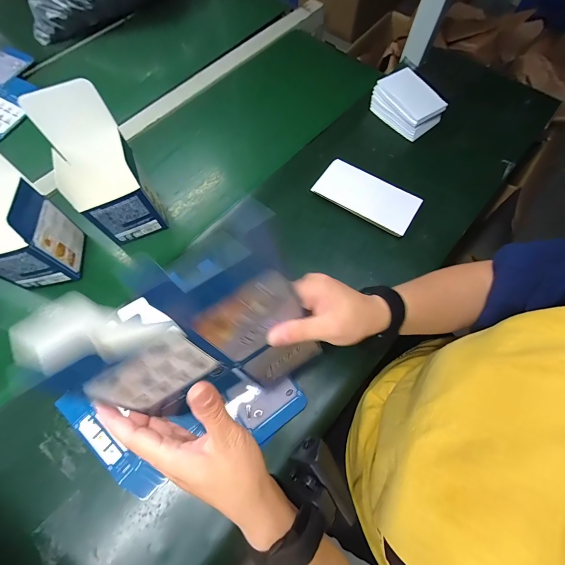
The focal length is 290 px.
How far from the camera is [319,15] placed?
2.113 feet

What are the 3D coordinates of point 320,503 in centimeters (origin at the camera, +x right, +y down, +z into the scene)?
(3.0, 17.4, 23.2)

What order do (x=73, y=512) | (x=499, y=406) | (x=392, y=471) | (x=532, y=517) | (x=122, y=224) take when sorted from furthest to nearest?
(x=122, y=224)
(x=73, y=512)
(x=392, y=471)
(x=499, y=406)
(x=532, y=517)

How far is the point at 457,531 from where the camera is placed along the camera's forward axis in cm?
19.2

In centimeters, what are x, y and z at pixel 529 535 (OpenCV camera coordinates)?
(14.2, 14.5, 16.9)

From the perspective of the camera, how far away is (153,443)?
8.34 inches

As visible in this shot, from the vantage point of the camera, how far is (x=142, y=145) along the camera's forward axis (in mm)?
562

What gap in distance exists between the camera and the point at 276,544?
0.698 ft

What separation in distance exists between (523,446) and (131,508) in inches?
15.15

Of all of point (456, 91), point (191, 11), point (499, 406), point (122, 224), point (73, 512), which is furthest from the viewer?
point (191, 11)

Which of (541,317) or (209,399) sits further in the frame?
(541,317)

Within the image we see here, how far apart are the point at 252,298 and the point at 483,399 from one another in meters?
0.189

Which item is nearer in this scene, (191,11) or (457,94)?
(457,94)

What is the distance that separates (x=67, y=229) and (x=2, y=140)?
0.273m

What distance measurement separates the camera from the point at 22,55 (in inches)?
22.61

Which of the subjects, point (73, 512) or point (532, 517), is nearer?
point (532, 517)

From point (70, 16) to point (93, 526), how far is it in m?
0.849

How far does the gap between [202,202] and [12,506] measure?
0.443 metres

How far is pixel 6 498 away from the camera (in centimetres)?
33.0

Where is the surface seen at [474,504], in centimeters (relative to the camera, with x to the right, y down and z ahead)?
(12.7, 14.6, 19.4)

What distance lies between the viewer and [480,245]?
120.0 centimetres

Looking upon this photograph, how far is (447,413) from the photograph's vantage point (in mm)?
237

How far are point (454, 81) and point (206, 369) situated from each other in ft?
2.135
